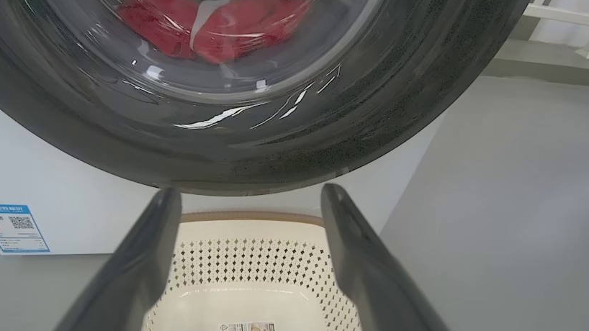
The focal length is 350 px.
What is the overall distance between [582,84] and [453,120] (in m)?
0.673

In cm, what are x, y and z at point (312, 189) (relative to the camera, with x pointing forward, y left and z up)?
(48.1, -2.3, -3.3)

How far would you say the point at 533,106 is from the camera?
1.294m

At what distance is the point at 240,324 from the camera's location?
0.505 meters

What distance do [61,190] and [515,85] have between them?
5.041ft

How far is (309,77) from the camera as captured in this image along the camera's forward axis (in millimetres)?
384

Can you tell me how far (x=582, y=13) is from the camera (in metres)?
1.372

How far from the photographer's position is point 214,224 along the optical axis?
487 millimetres

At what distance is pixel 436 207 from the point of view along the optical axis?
2.713 ft

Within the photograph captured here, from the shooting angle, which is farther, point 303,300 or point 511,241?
point 511,241

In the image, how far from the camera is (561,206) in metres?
0.950

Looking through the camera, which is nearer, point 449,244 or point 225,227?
point 225,227

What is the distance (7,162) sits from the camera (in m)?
0.371

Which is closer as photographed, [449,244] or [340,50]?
[340,50]

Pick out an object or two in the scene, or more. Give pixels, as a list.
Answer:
- glass bowl (306, 50)

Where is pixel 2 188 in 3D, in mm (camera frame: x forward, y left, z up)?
(394, 355, -29)

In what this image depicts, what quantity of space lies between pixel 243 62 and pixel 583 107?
1.415m

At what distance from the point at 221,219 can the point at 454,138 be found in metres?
0.847
